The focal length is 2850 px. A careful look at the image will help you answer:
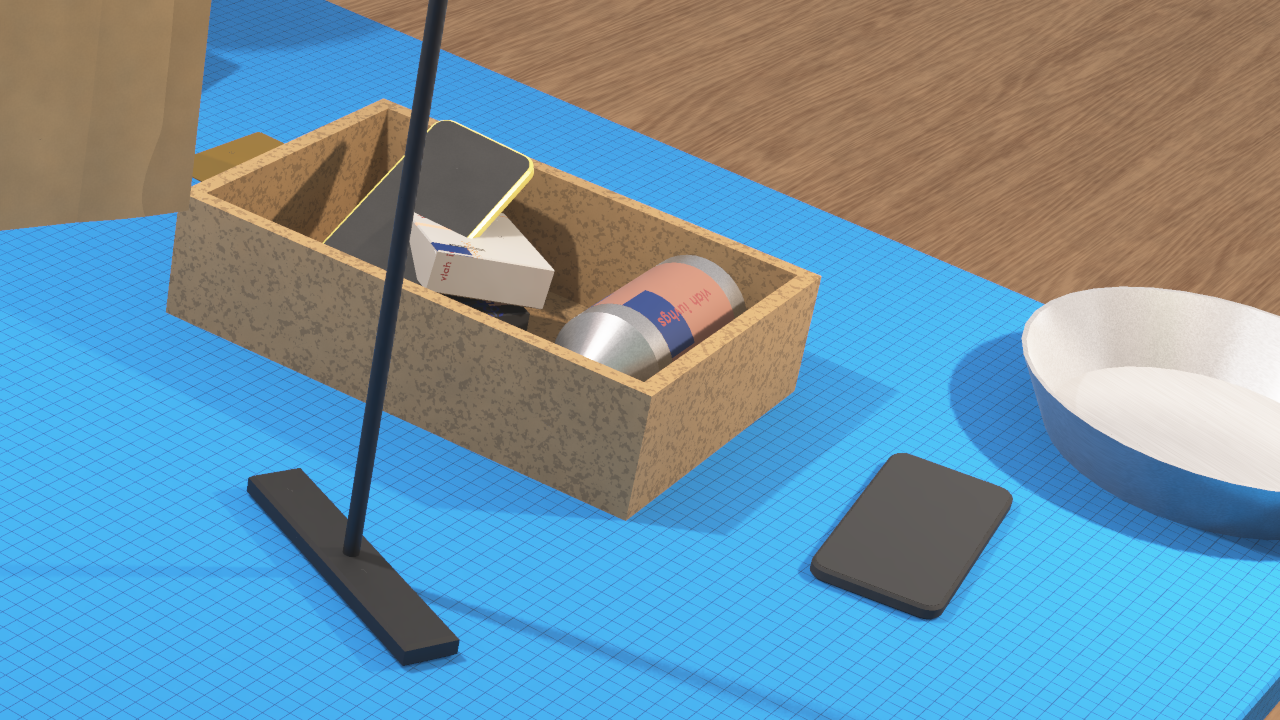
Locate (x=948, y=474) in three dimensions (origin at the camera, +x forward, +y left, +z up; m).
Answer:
(1.571, -0.170, -0.063)

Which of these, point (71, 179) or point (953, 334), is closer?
point (71, 179)

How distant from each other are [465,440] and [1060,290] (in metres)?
1.97

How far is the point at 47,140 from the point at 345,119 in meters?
0.52

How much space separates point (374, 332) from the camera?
4.990 ft

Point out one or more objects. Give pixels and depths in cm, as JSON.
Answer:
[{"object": "phone", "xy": [912, 535], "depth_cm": 150.5}]

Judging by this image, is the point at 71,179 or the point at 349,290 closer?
the point at 71,179

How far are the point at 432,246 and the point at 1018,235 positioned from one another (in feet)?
6.66

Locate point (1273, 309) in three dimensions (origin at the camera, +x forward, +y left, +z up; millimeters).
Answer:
(3451, -767, 61)

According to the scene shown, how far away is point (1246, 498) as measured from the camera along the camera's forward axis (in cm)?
155.3

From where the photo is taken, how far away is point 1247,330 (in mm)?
1749

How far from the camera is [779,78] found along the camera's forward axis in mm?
3823

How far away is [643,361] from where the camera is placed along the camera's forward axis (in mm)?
1522

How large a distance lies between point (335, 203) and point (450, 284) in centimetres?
15.4

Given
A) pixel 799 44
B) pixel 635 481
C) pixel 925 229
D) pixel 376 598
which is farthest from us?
pixel 799 44

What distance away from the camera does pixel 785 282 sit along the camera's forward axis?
1.61 metres

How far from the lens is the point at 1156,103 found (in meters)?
4.00

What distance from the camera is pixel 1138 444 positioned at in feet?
5.42
